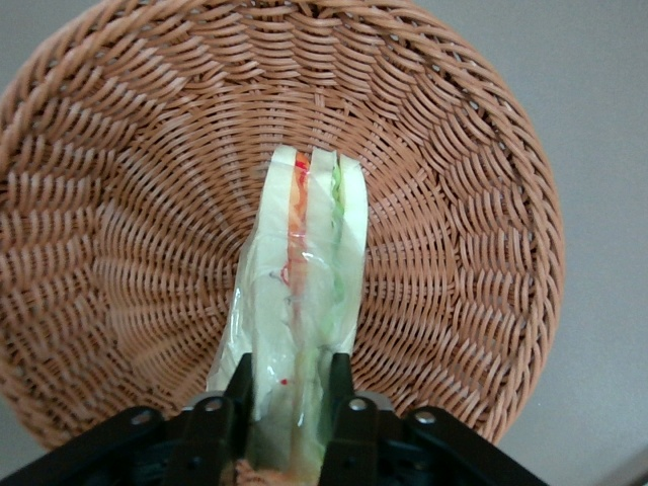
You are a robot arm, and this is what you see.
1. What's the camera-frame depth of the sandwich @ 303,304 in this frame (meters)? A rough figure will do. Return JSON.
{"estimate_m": 0.16}
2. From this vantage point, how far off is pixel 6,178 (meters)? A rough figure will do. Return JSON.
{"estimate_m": 0.18}
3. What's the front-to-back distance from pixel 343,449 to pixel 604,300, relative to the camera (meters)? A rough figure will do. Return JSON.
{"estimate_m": 0.16}
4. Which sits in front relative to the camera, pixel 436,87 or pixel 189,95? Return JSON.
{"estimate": "pixel 436,87"}
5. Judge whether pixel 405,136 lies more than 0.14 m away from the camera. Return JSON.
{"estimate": true}
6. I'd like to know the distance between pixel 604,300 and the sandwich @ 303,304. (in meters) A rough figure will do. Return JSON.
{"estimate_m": 0.21}
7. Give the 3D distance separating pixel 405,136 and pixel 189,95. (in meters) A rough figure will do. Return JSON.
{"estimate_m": 0.12}
